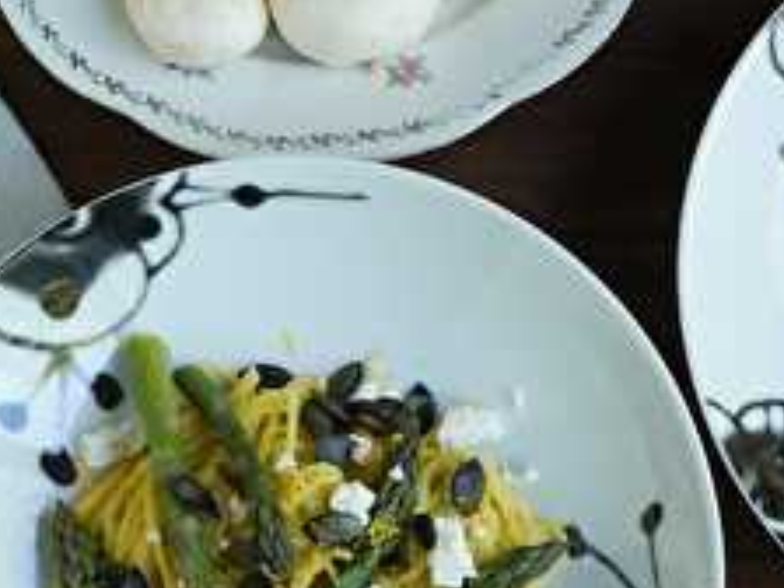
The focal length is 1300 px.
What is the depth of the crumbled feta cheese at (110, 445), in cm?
39.5
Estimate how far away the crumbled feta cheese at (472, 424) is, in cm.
39.8
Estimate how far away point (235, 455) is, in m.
0.387
